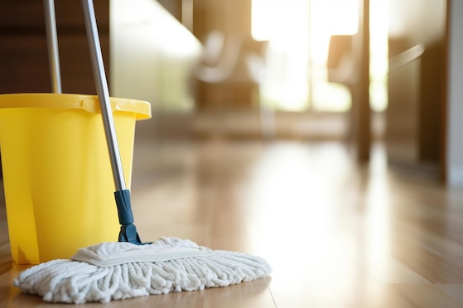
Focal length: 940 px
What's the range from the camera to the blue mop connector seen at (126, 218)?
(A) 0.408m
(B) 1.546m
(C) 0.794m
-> B
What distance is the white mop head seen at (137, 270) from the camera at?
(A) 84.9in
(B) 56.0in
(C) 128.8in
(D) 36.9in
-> B
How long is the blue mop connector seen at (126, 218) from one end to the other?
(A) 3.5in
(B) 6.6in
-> A
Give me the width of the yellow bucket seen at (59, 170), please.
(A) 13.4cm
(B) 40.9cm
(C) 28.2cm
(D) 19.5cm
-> C
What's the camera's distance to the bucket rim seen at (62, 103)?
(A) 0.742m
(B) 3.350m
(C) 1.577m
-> C
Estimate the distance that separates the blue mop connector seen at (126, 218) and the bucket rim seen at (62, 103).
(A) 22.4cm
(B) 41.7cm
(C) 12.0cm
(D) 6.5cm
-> A
